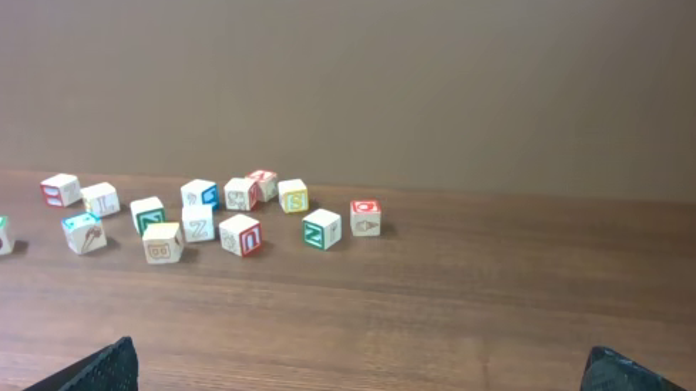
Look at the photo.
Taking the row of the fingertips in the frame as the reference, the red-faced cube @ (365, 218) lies above it.
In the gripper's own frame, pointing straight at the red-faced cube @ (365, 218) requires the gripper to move down.
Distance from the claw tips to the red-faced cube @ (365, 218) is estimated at 16.2 inches.
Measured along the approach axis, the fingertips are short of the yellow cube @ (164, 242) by 12.5 inches.
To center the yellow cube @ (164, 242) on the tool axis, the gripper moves 7.6 inches left and 6.1 inches down.
